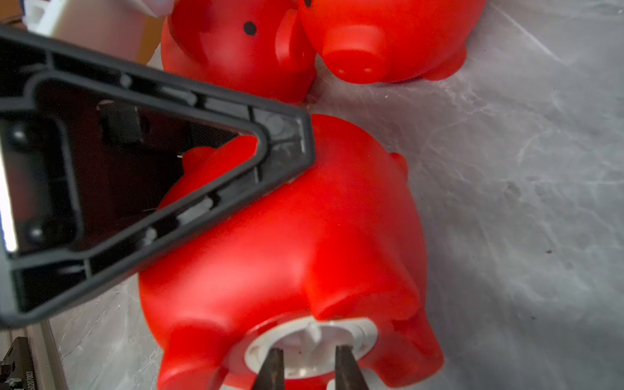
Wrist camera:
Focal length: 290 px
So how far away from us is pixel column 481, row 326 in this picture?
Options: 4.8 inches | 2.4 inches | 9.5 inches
4.8 inches
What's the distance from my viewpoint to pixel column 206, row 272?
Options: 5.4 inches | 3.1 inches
3.1 inches
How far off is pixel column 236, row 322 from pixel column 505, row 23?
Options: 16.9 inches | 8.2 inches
8.2 inches
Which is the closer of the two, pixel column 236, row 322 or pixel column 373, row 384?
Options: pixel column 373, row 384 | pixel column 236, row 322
pixel column 236, row 322
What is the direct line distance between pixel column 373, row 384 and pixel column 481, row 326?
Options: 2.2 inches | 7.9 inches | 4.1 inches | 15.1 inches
2.2 inches
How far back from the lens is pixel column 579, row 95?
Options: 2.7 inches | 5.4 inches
5.4 inches
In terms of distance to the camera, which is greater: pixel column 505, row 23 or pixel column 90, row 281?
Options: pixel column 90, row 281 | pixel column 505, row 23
pixel column 505, row 23
